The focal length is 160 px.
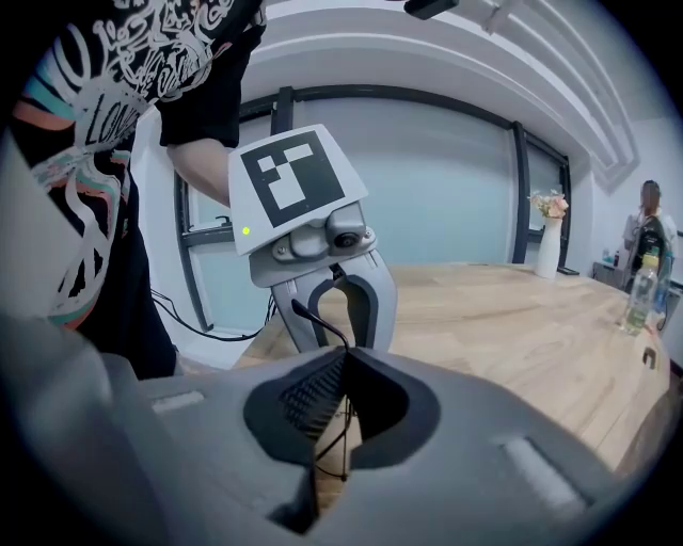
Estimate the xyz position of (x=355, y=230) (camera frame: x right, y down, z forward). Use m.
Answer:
(0.008, -0.024, 0.102)

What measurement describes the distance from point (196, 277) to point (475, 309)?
1.804 metres

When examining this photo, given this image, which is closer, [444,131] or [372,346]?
[372,346]

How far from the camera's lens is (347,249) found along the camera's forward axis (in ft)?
0.382

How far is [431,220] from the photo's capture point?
3.181 ft

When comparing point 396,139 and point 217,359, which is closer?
point 396,139

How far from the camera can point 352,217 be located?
102 millimetres

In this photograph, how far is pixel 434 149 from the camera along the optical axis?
84.6 cm

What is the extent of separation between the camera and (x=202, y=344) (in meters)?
1.170

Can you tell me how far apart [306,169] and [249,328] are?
1.545m

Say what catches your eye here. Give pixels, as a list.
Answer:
- glasses (345, 435)

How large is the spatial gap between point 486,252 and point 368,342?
1403 millimetres

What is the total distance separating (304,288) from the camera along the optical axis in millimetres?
121

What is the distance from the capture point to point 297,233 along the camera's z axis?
0.108 meters

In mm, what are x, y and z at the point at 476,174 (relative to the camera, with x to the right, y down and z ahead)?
(952, -677, 866)

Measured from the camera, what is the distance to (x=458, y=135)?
801mm

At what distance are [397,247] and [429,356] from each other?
92.0 cm

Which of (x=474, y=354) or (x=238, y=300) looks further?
(x=238, y=300)
